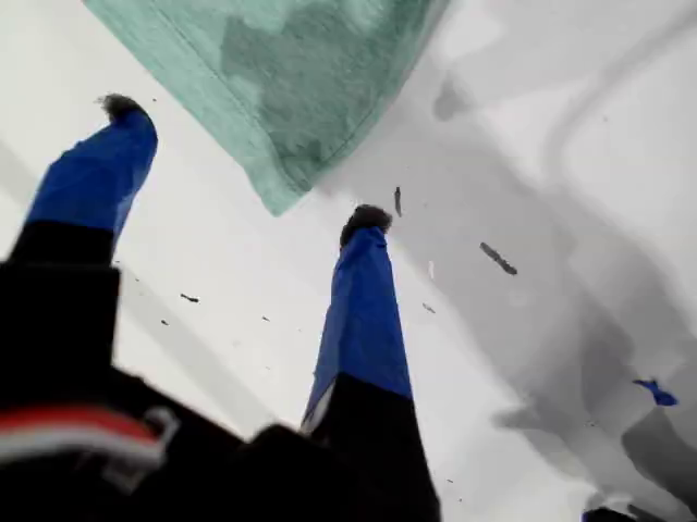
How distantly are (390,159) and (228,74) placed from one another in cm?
6.5

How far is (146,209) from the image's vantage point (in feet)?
0.804

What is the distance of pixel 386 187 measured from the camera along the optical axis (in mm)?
180

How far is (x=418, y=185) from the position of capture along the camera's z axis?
0.174 m

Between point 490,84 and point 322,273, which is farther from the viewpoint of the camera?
point 322,273

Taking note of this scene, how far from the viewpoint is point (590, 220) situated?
0.518ft

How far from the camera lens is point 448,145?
163mm

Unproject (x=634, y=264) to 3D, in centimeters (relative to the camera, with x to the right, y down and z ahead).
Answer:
(8.6, 0.1, 16.0)

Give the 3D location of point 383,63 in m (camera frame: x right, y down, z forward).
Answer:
(0.011, -0.059, 0.159)

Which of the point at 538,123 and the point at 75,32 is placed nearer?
the point at 538,123

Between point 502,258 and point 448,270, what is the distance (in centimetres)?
2.0

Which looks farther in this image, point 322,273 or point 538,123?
point 322,273

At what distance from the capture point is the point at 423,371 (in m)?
0.219

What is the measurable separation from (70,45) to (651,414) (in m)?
0.258

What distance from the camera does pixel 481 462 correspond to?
0.234 meters

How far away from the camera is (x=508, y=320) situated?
0.188 meters

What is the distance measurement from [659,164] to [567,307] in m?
0.053

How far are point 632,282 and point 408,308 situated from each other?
0.248 feet

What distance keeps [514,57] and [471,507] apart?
20.3 cm

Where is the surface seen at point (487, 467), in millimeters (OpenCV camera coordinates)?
(62, 89, 234)

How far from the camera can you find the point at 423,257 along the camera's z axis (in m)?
0.189
